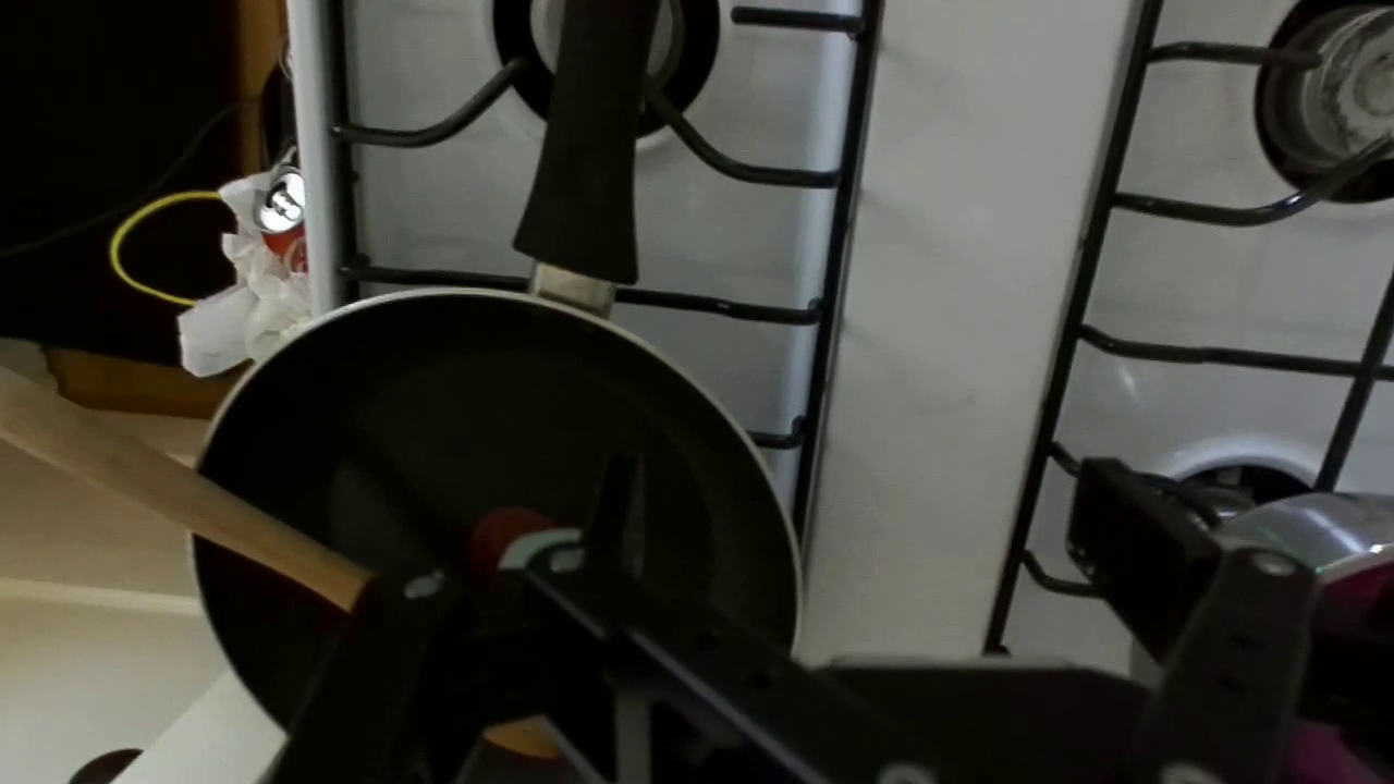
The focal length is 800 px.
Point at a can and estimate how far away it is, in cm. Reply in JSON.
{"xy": [283, 199], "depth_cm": 58.8}
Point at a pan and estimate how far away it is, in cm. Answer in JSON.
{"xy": [452, 404], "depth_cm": 35.8}
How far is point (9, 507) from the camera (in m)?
1.099
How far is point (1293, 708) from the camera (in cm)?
8.2
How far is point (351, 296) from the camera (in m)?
0.384
